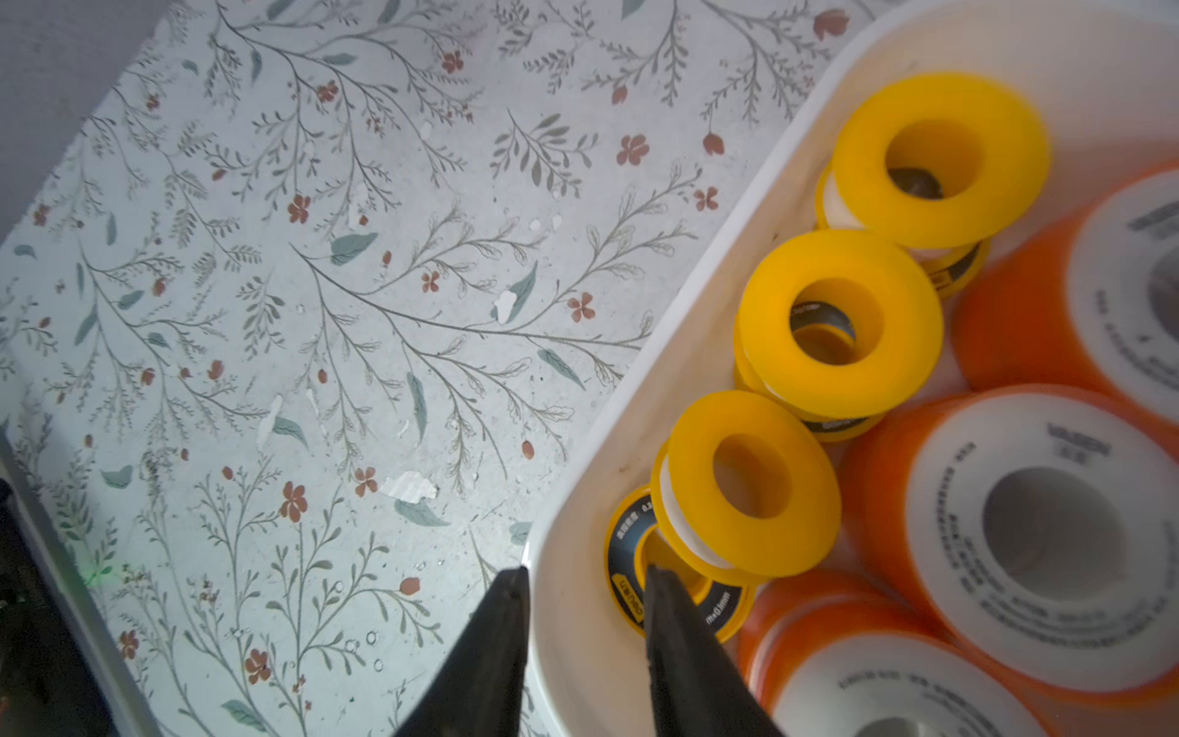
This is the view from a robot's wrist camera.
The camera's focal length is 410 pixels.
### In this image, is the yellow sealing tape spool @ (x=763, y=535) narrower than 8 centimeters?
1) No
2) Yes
2

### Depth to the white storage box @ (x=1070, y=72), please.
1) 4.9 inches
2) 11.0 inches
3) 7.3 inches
1

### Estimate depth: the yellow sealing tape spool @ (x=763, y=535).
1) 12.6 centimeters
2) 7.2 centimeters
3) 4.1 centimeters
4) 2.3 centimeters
1

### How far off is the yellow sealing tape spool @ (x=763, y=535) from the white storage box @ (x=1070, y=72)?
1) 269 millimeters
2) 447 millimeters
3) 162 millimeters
3

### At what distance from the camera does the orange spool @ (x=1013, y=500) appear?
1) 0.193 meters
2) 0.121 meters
2

